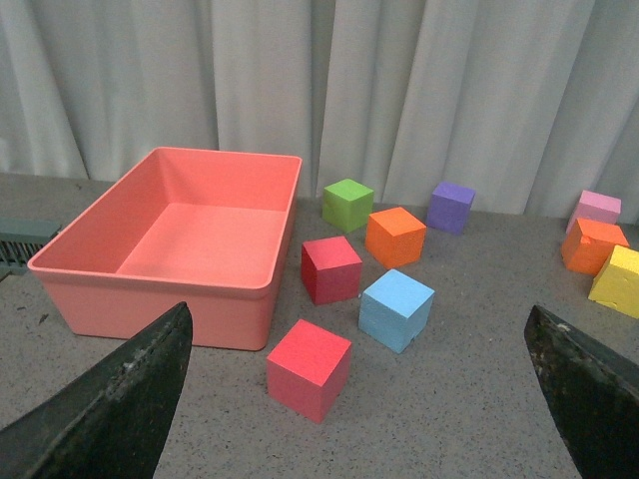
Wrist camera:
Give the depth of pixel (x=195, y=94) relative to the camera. about 67.2 centimetres
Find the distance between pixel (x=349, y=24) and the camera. about 57.4 centimetres
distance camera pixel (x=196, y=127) about 70.1 centimetres
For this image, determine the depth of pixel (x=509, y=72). about 59.9 centimetres
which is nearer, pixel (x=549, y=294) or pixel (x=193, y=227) pixel (x=549, y=294)
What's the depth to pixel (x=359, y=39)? about 58.6 centimetres
